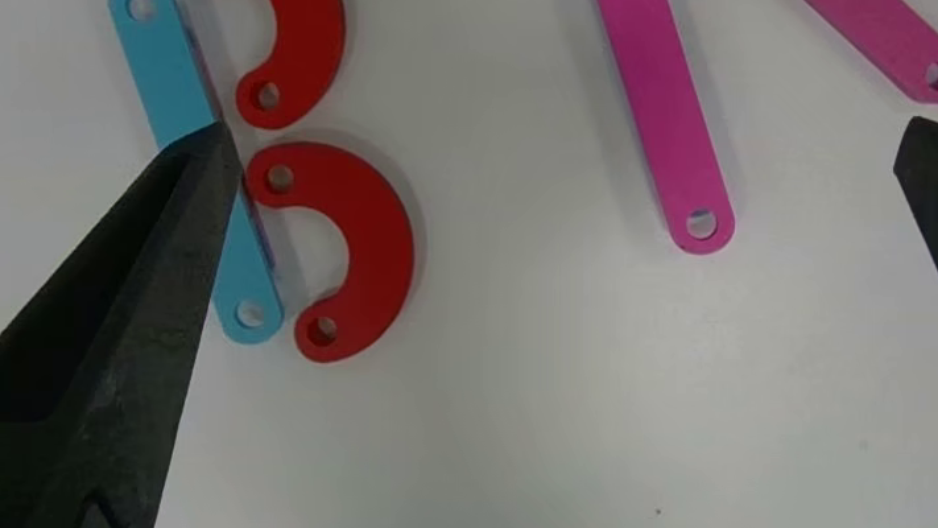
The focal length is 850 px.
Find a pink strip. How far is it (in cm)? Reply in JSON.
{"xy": [643, 36], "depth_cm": 25.8}
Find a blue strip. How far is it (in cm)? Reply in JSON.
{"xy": [156, 40], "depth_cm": 26.2}
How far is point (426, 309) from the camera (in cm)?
28.0
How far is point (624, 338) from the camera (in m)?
0.278
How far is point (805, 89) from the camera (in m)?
0.267
